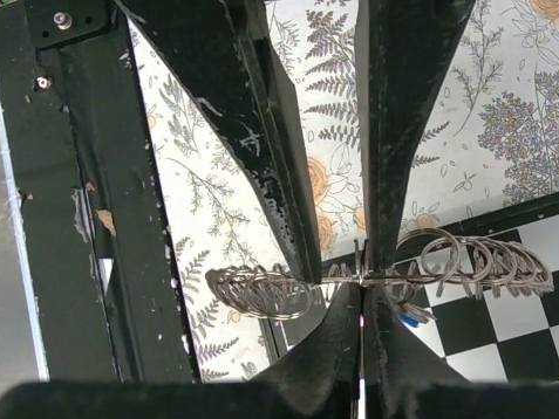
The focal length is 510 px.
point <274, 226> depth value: 12.7 centimeters
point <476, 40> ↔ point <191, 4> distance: 34.0 centimeters
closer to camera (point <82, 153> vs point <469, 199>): point <469, 199>
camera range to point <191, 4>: 8.7 centimeters
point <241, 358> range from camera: 39.4 centimeters
